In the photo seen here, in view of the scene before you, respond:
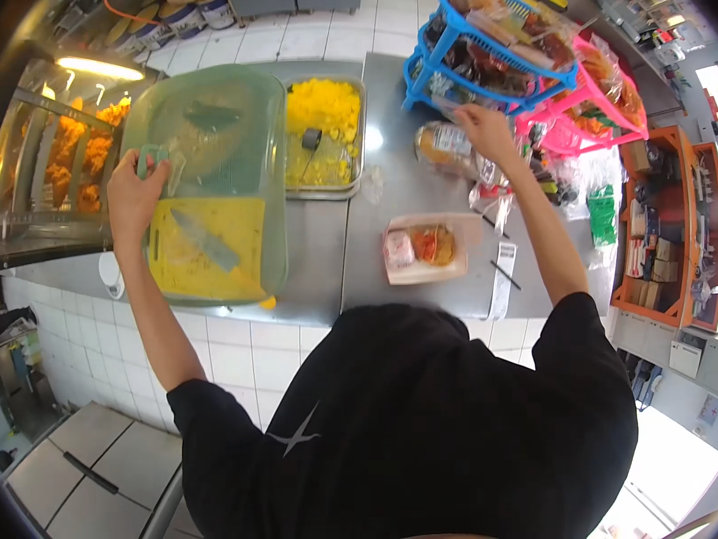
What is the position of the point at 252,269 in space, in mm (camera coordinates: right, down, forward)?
(-252, -2, 618)

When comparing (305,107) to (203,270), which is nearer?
(305,107)

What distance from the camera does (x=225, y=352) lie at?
4.912ft

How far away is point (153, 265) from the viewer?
1.986ft

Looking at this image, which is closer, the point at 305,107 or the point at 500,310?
the point at 305,107

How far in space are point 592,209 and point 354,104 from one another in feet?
2.676

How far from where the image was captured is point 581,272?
0.334 metres

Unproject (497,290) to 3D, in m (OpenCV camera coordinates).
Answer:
(0.371, 0.054, 0.670)

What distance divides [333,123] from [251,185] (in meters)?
0.246

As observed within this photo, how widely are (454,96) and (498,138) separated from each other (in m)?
0.282

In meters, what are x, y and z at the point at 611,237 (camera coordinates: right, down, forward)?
(0.889, -0.121, 0.656)

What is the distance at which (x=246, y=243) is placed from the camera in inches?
24.23

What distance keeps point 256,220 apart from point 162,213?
0.289 metres

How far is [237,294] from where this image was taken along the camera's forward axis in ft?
2.017

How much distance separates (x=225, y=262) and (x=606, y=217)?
1.194 metres

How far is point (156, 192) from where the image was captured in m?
0.257

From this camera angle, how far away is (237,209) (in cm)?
61.0

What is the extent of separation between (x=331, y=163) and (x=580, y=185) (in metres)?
0.760

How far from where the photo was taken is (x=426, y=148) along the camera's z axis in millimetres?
576

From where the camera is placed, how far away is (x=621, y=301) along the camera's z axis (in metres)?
1.591
